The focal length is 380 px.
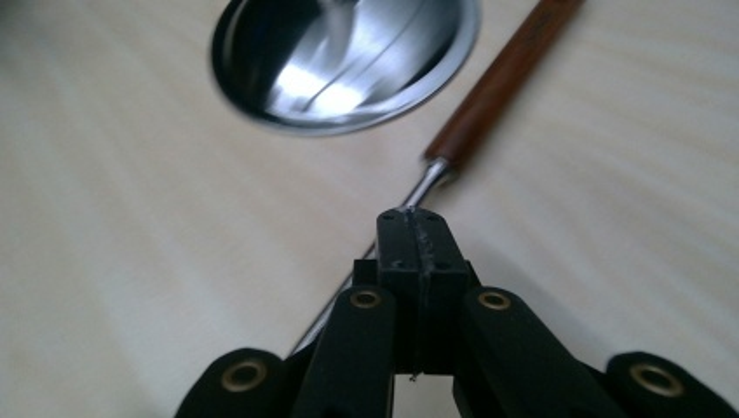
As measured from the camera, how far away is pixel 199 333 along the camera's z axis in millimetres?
148

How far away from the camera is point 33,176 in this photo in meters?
0.20

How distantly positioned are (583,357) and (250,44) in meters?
0.21

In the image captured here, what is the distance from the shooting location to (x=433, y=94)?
0.582 feet

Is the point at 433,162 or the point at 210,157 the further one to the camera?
the point at 210,157

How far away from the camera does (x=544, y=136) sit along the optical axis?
0.16m

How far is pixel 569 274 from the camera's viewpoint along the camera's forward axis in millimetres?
136

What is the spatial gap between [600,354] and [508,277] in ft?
0.12

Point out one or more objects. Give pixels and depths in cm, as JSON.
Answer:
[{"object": "stand", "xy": [344, 56], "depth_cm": 19.4}, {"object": "ladle", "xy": [506, 79], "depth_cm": 16.5}]

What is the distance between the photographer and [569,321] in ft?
0.42

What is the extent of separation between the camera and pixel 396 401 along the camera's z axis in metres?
0.13

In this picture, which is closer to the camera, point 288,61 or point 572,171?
point 572,171

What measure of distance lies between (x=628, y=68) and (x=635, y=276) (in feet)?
0.31

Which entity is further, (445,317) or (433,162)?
(433,162)

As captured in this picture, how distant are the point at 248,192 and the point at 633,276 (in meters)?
0.16

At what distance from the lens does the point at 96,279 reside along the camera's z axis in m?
0.17

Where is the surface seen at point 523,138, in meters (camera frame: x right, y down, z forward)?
(0.066, -0.030, 0.161)

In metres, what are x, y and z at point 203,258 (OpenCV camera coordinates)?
(-0.071, 0.021, 0.161)
